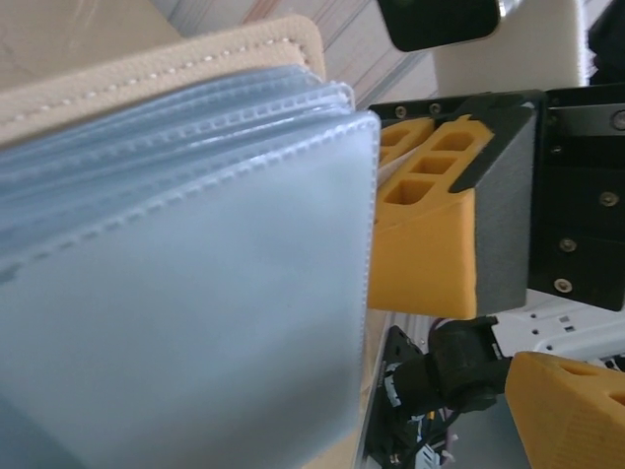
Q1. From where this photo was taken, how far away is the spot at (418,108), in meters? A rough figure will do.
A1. 0.14 m

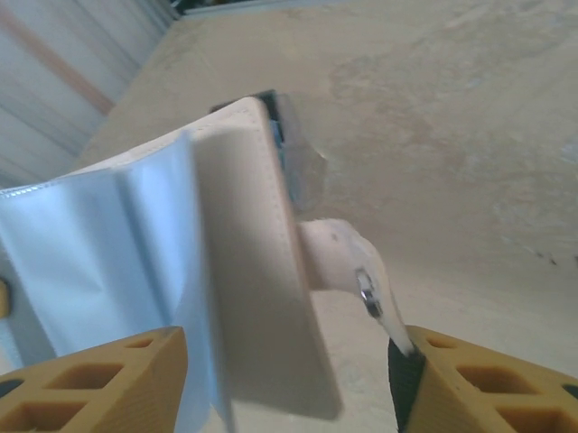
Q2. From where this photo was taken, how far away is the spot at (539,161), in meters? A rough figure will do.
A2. 0.31 m

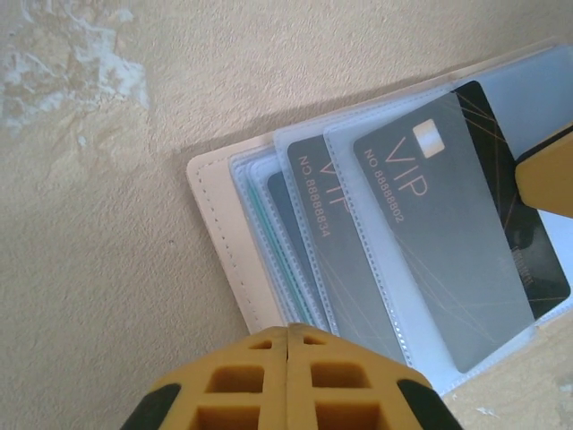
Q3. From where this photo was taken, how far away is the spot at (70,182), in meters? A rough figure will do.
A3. 0.10 m

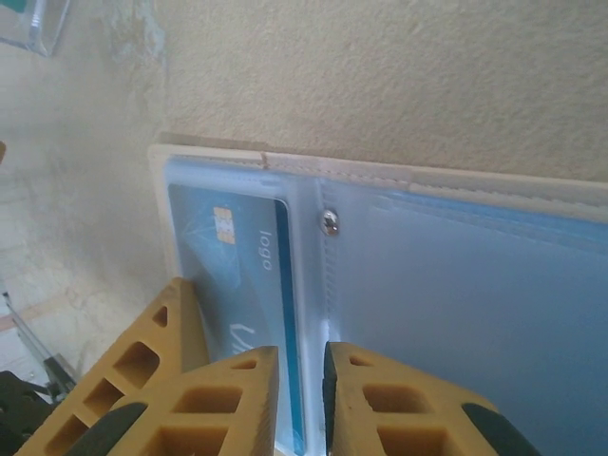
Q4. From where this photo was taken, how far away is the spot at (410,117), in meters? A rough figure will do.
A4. 0.08 m

